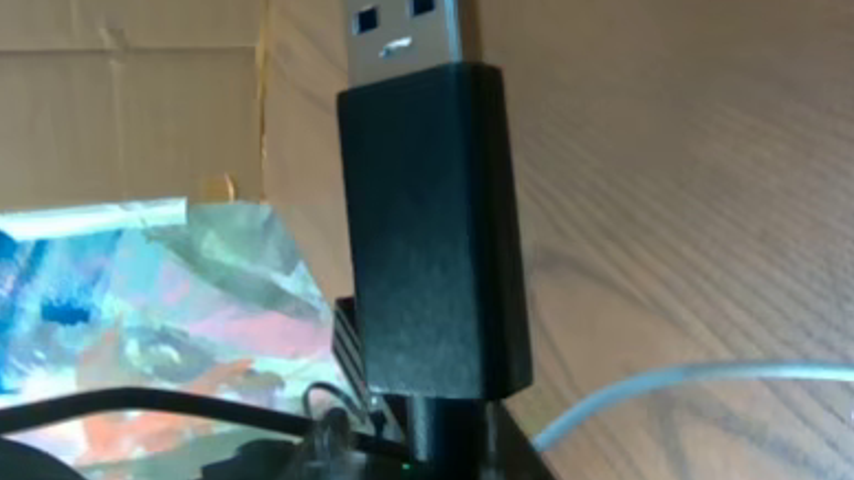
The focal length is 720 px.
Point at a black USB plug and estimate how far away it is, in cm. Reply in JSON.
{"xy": [423, 117], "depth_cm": 8.5}
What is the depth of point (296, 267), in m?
1.084
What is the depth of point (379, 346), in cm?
9.3
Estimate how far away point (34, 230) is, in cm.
90.4
